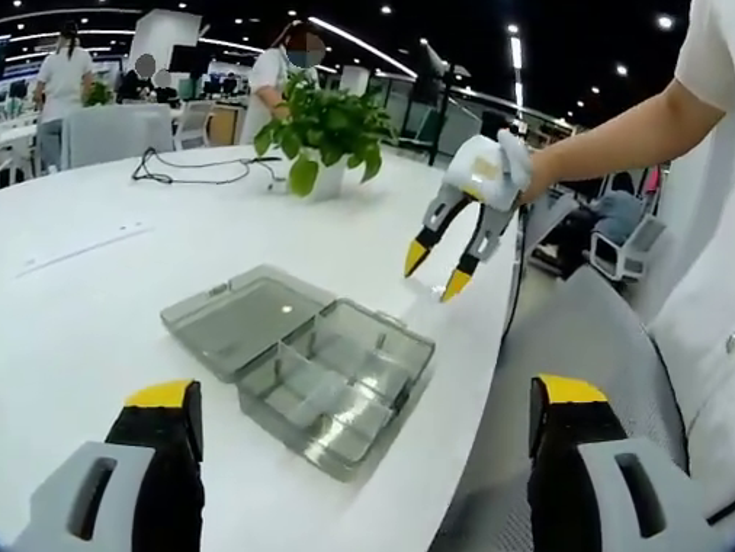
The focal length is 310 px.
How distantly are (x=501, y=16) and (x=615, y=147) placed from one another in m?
4.22

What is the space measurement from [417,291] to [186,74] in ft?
12.64

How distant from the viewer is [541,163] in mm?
305

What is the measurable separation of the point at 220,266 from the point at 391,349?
0.27 metres

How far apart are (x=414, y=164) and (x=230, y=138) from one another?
11.492 feet

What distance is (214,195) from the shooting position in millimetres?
630

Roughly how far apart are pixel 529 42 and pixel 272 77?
4.02 m

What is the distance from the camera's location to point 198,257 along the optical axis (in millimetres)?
407

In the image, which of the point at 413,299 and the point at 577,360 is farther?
the point at 413,299

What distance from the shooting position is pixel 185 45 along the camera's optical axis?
2304mm

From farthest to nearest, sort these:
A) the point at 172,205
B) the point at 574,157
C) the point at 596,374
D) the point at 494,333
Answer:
the point at 172,205 > the point at 494,333 > the point at 574,157 > the point at 596,374

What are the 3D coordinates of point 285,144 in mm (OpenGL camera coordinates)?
(-190, 301, -643)

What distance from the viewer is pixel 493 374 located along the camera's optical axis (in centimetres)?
34.1

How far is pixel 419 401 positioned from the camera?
0.949 feet

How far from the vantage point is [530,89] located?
4.19 meters

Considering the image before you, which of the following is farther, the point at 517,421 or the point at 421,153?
the point at 421,153

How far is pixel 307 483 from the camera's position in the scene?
0.629 feet

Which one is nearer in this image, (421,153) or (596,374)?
(596,374)

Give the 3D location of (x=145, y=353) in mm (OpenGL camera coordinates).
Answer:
(-220, -84, -241)

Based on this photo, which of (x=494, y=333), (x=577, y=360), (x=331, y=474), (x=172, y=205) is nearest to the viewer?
(x=331, y=474)

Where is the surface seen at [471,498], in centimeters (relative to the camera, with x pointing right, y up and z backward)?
(9.0, -19.8, -20.5)

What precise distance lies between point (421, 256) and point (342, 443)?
238 millimetres

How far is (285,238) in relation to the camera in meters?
0.53
